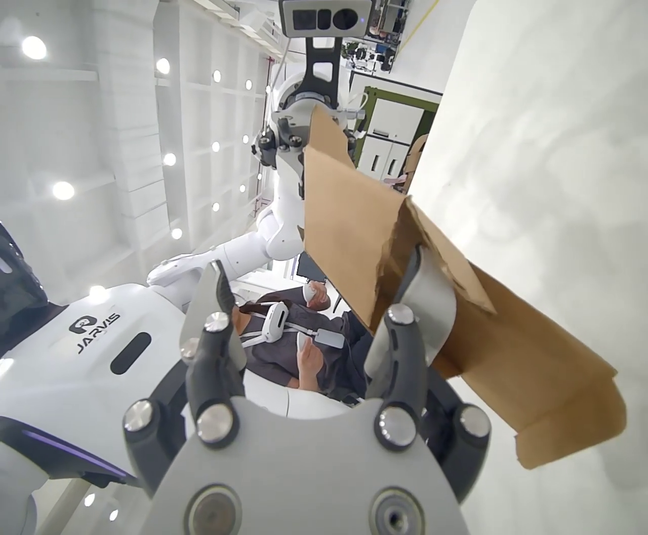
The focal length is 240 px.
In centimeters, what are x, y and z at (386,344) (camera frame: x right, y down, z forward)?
(2.4, 3.1, 8.1)

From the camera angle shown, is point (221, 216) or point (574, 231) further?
point (221, 216)

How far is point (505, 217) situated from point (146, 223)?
5.388m

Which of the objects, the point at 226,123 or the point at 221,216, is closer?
the point at 226,123

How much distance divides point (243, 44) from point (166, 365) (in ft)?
24.281

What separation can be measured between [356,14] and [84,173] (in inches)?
192.38

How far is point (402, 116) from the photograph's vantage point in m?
0.938

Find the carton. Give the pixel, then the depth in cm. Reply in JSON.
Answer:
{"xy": [350, 228], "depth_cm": 12.2}

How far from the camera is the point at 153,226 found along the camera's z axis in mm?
4580

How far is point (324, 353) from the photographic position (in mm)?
887

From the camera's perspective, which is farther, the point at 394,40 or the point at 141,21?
the point at 394,40

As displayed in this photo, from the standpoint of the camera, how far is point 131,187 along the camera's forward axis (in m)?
3.974

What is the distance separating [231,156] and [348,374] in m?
6.569

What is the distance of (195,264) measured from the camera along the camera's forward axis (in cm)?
55.3

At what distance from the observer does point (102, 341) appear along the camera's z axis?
1.041 ft

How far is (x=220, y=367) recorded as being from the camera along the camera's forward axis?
0.232 feet

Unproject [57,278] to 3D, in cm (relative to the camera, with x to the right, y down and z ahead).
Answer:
(-393.5, 38.2, 340.2)

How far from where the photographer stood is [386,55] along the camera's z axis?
169.01 inches
